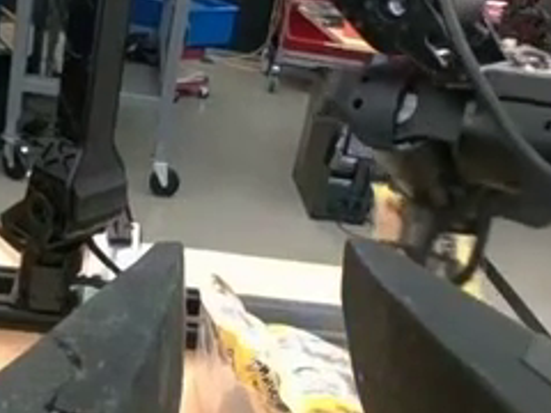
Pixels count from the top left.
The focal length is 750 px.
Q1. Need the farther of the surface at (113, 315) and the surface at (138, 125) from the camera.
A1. The surface at (138, 125)

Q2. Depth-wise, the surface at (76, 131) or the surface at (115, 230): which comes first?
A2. The surface at (76, 131)

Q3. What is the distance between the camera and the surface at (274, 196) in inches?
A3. 123.6 inches

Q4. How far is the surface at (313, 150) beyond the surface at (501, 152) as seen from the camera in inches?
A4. 107.3 inches

